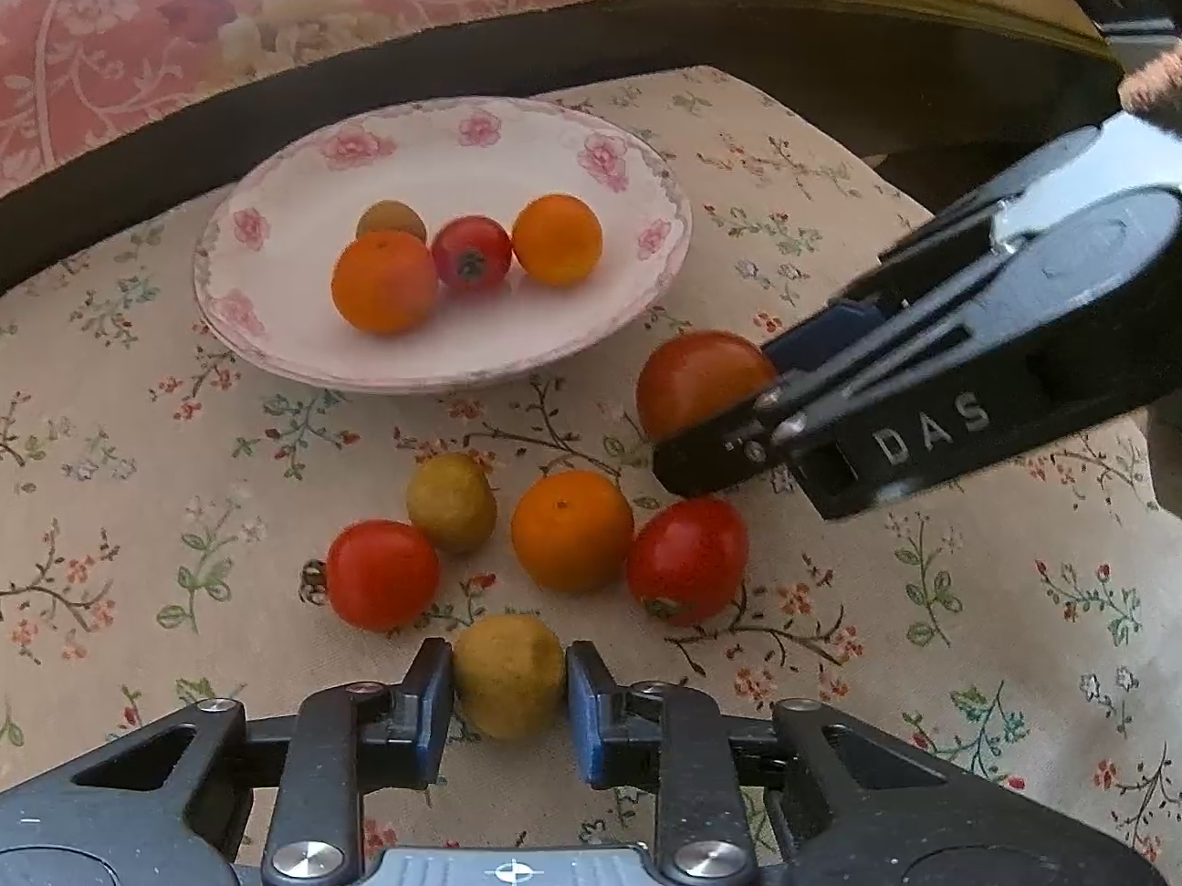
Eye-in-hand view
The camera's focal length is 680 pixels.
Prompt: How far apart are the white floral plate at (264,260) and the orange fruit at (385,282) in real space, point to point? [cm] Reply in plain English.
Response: ~7.1 cm

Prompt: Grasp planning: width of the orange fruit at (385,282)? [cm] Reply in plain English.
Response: Something like 3.5 cm.

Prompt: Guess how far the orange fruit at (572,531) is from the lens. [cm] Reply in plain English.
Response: 16.8 cm, roughly.

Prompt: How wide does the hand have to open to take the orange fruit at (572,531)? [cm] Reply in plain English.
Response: 3.1 cm or so.

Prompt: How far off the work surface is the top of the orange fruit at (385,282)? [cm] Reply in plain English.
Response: Its top is 3.4 cm up.

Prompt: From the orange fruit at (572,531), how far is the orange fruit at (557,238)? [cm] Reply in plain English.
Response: I get 11.0 cm.

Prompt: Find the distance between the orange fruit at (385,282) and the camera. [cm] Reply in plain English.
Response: Its depth is about 20.9 cm.

